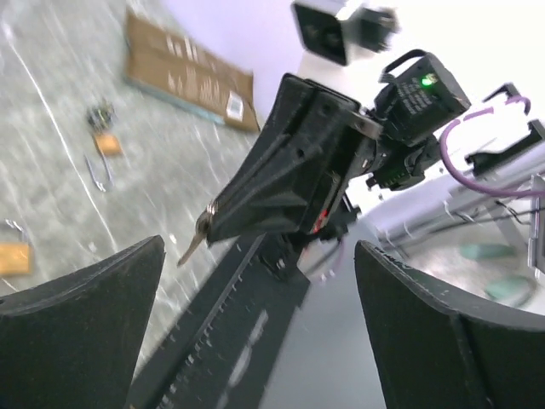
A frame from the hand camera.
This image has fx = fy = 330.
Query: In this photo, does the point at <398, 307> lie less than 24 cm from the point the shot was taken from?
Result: Yes.
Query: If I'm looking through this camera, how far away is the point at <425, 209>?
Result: Roughly 81.1 cm.
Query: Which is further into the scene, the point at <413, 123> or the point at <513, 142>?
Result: The point at <513, 142>.
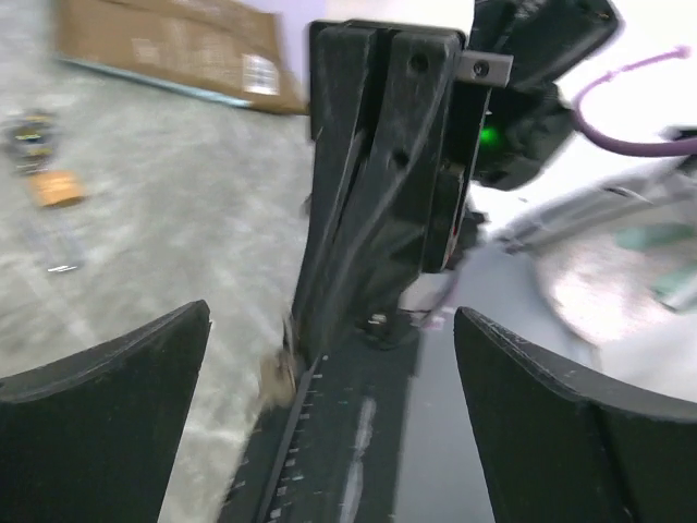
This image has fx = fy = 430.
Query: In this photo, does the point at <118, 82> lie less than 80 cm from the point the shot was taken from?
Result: Yes.
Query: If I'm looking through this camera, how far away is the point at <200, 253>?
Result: Roughly 39.6 cm.
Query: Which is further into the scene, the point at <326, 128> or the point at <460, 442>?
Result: The point at <460, 442>.
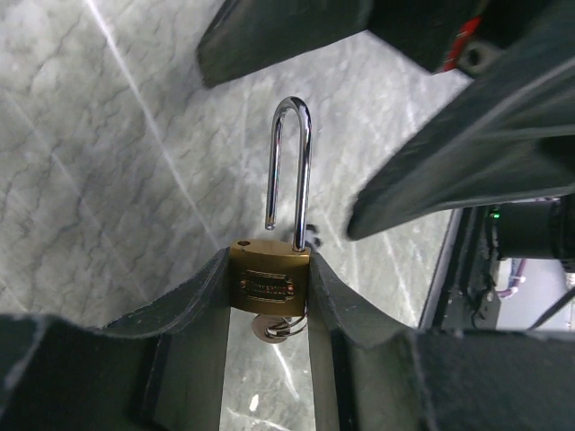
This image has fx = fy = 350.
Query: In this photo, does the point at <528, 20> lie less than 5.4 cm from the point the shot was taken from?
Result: No.
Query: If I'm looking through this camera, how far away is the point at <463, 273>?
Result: Roughly 34.8 cm.
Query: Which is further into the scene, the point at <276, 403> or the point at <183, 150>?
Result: The point at <276, 403>.
